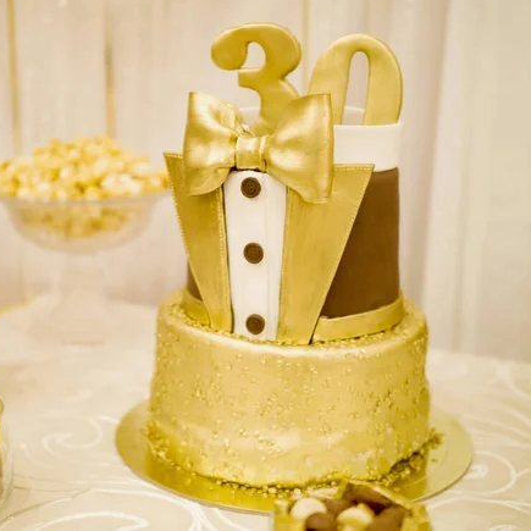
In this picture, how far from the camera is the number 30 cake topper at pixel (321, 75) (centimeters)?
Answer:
99.4 cm
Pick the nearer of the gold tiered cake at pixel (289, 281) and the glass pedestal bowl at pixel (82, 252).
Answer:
the gold tiered cake
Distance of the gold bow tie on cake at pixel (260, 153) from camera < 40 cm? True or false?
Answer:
false
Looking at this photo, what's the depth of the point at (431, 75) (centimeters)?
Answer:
130.5 cm
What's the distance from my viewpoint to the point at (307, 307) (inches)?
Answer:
38.3 in
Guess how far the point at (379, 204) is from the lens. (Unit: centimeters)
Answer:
98.4 cm
